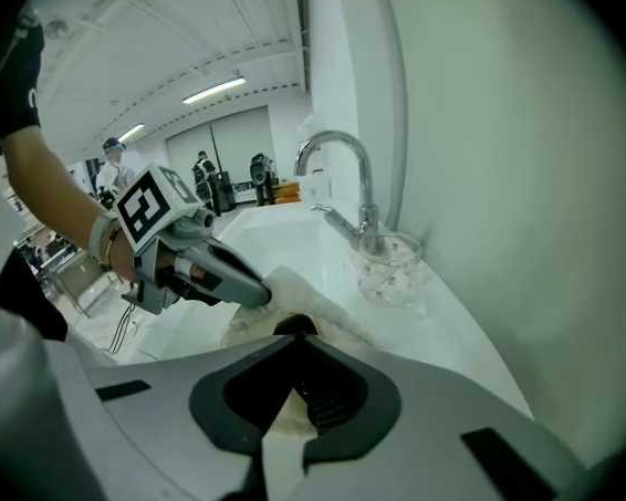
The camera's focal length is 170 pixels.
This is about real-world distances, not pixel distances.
(1) The point at [198, 218] is how far from the point at [168, 153]? Round it.
Solution: ~652 centimeters.
(2) Could you check if the cloth @ [302, 291] is closer to the camera than 8.3 centimeters?
Solution: Nope.
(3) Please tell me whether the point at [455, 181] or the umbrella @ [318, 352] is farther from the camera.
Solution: No umbrella visible.
